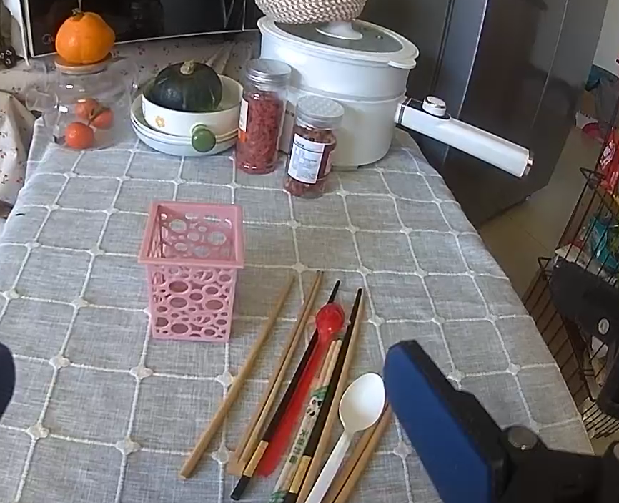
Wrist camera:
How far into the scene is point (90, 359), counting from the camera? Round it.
About 33 cm from the camera.
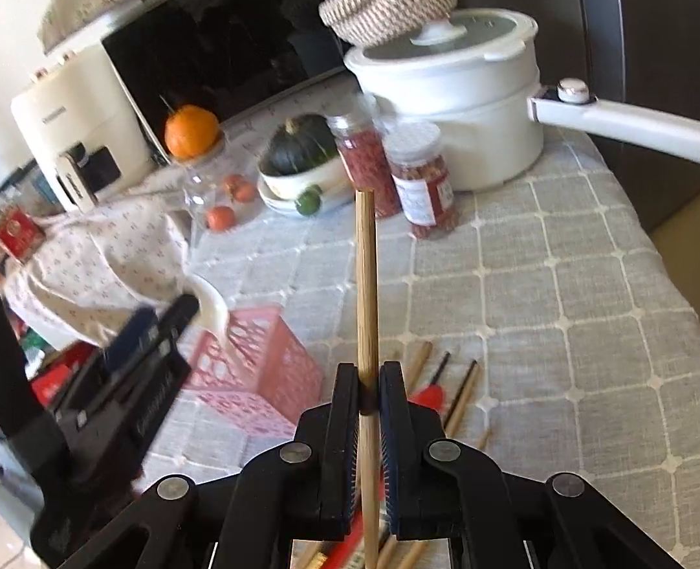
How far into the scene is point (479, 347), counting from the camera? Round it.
About 33 cm from the camera.
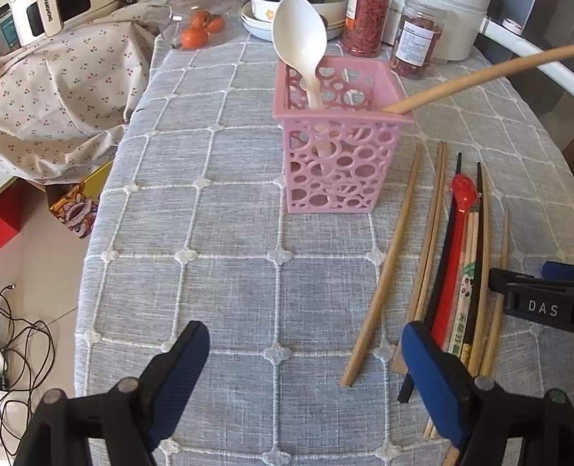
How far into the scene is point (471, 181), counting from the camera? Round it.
About 23 cm from the camera.
